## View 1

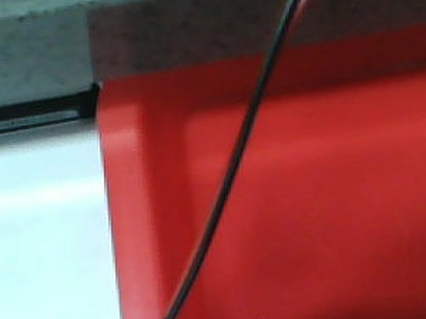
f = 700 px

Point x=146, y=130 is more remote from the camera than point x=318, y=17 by 3.8cm.
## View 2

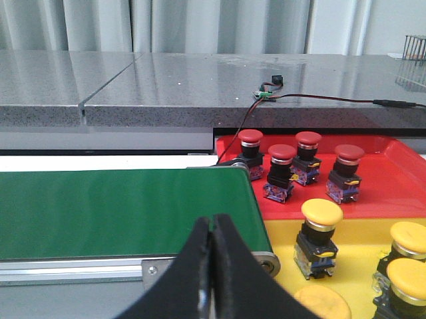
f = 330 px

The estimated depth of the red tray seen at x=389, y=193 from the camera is 48.4cm.
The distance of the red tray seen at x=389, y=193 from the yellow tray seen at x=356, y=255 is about 16.5cm.
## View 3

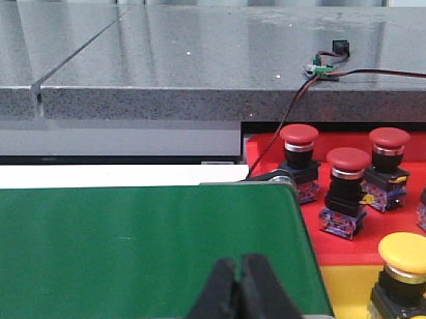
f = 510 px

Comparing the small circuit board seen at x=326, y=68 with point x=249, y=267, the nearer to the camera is point x=249, y=267.
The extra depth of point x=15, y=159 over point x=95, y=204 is 23.2cm.
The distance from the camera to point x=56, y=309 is 28.5cm.
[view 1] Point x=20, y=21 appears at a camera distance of 15.8cm.
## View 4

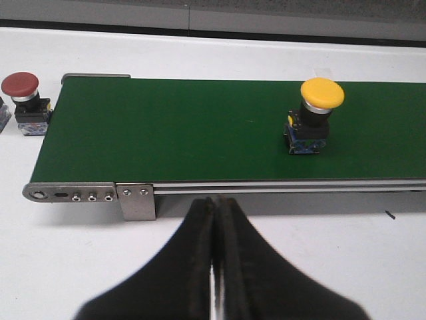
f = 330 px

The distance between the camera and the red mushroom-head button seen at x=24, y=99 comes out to 37.0cm.
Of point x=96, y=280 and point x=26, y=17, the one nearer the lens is point x=96, y=280.
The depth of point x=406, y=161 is 34.5cm.
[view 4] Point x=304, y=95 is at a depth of 30.0cm.
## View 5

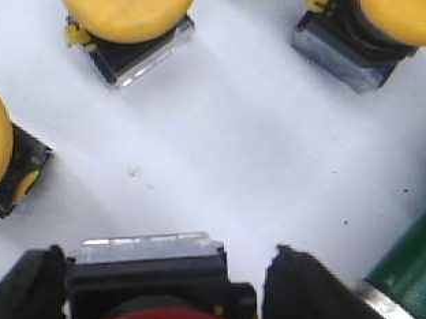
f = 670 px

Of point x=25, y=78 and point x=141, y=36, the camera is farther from point x=25, y=78.
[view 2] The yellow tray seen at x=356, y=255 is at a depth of 36.7cm.
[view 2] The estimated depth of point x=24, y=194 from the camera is 35.3cm.
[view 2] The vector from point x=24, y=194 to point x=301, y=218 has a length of 30.5cm.
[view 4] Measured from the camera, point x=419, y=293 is 32.8cm away.
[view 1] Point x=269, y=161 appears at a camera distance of 23.9cm.
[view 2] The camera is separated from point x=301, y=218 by 37.8cm.
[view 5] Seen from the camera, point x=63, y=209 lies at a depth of 24.3cm.
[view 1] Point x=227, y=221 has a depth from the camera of 23.3cm.
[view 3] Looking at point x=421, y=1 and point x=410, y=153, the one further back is point x=421, y=1.
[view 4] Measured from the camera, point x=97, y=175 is 30.5cm away.
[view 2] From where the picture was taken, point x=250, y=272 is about 7.7cm away.
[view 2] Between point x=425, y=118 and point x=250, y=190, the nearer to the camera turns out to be point x=250, y=190.
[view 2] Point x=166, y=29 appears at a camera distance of 113.7cm.
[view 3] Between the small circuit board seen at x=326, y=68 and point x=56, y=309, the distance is 40.6cm.
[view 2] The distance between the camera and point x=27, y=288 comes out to 27.9cm.
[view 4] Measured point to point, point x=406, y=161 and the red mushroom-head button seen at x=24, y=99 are 42.1cm apart.
